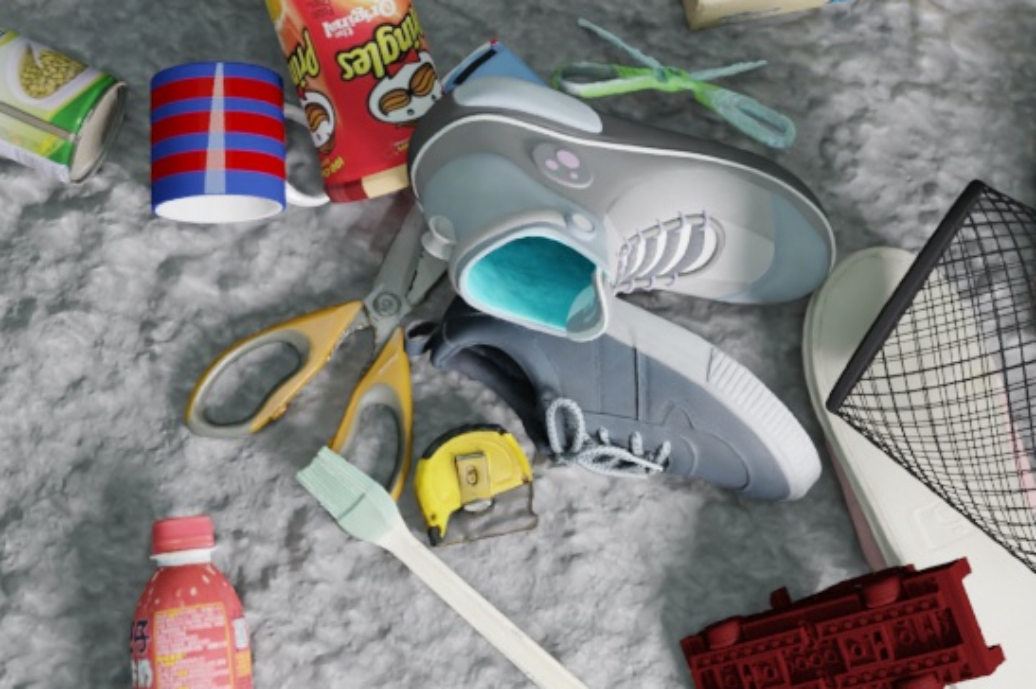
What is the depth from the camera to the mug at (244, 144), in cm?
99.2
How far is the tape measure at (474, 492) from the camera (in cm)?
96.6
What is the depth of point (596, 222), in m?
0.859
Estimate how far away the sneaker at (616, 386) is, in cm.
95.6
